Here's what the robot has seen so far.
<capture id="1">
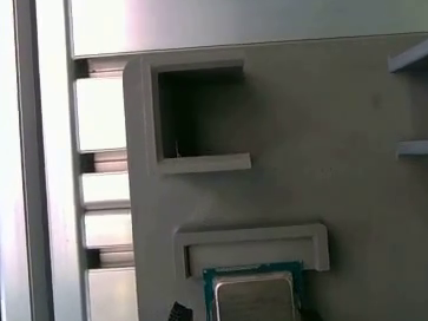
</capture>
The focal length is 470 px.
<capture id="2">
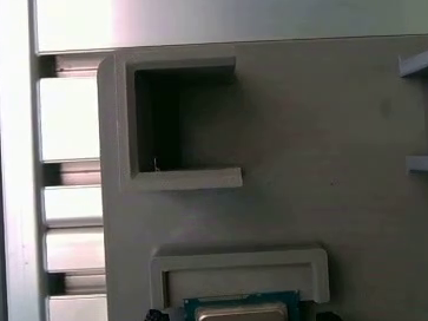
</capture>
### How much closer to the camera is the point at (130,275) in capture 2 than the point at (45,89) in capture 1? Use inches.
1.2 inches

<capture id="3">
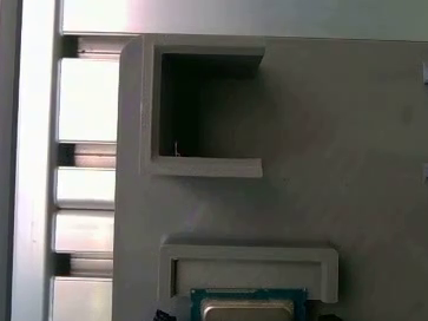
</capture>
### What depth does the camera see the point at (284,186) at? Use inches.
about 6.4 inches

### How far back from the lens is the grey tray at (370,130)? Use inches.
about 6.4 inches

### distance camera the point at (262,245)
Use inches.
about 6.5 inches

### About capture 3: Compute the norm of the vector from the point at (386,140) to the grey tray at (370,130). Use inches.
about 0.3 inches

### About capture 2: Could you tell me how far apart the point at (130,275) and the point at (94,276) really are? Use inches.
about 0.7 inches

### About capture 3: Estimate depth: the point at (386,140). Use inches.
about 6.4 inches

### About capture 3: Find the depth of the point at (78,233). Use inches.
about 6.8 inches

